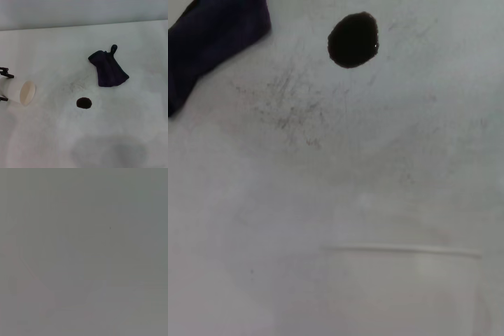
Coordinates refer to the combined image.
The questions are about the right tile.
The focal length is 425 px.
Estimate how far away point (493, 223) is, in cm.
20.6
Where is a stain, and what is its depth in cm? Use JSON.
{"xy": [352, 39], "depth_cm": 27.8}
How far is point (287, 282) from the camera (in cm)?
24.5
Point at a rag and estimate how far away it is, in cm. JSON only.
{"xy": [199, 42], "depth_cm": 32.0}
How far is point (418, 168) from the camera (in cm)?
23.1
